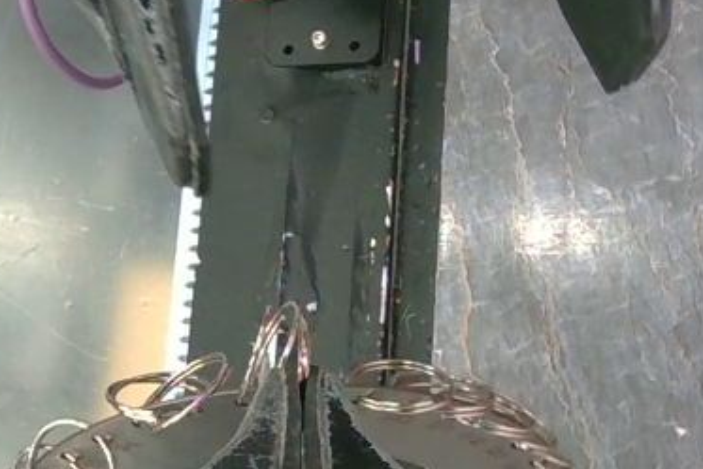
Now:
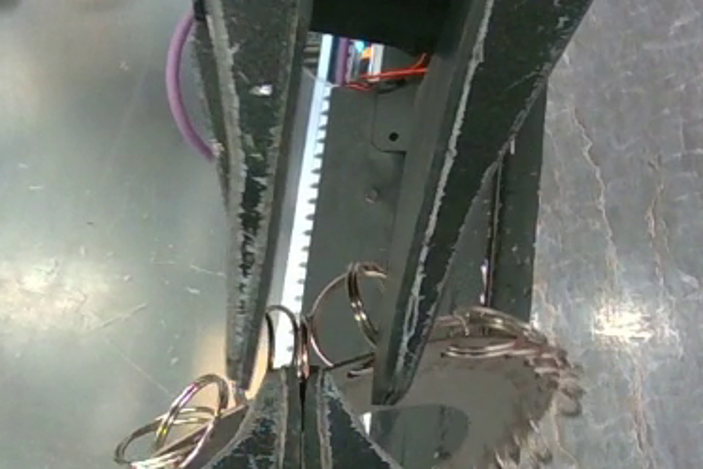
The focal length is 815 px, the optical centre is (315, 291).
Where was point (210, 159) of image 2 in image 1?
[94, 83]
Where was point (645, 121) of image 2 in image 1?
[554, 21]
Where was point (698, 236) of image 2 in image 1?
[610, 144]
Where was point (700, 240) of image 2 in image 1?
[612, 148]
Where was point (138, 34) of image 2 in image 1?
out of view
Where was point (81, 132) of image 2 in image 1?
out of view
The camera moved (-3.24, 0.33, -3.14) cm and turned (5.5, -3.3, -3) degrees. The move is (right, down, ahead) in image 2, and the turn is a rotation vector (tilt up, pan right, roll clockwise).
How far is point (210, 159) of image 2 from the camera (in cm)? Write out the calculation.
Same point in image 1: (94, 83)
Lens distortion: small
Without the rotation = (94, 83) rotated by (-5.5, 3.3, 3) degrees = (156, 157)
Disparity in x = 156 - 210 = -54 px
Pixels from centre = 156 - 315 = -159 px
Depth = (focal length · move right - pixels from centre · move ahead) / disparity = (815 · (-3.24) - (-159) · (-3.14)) / (-54) = (-2640.6 - 499.26) / (-54) = -3139.86 / (-54) = 58.1 cm
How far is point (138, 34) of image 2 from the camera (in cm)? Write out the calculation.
Same point in image 1: out of view, so can't triangulate
Depth ≈ 62.4 cm
